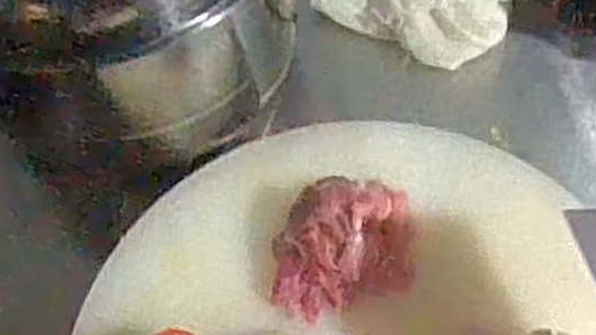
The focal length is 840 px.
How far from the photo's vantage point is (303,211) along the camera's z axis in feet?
1.969

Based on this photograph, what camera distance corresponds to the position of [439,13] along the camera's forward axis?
75.8cm

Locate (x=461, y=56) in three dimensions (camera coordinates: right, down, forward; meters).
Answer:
(0.146, -0.098, 0.755)

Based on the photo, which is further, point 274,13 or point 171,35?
point 274,13

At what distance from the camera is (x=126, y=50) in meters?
0.612

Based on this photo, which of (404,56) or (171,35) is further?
(404,56)

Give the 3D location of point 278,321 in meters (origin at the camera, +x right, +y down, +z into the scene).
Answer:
(-0.014, 0.110, 0.596)

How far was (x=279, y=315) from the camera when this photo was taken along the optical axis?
59.7cm

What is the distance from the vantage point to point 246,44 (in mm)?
698

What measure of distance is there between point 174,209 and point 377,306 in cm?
17.0

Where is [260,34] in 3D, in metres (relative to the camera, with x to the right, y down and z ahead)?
(-0.030, -0.108, 0.706)

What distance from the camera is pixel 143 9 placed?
608 millimetres

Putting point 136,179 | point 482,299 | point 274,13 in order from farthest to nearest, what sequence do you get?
point 274,13, point 136,179, point 482,299

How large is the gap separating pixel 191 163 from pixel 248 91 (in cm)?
8.2

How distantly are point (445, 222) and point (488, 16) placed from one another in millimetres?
238

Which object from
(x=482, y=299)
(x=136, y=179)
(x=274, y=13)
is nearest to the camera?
(x=482, y=299)

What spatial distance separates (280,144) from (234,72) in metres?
0.074

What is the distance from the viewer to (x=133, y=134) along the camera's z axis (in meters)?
0.635

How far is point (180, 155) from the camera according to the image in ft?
2.216

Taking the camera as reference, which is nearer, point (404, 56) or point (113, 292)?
point (113, 292)

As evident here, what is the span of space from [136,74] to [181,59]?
40 millimetres

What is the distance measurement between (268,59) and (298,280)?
0.712 feet

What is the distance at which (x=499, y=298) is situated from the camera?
572 millimetres
